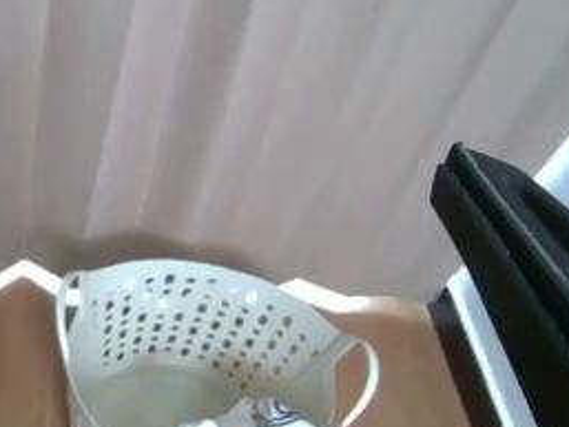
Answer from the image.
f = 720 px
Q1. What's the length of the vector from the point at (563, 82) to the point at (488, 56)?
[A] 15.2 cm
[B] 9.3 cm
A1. A

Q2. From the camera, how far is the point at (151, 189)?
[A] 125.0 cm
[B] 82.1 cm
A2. A

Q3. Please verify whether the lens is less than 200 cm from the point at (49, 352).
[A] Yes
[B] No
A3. A

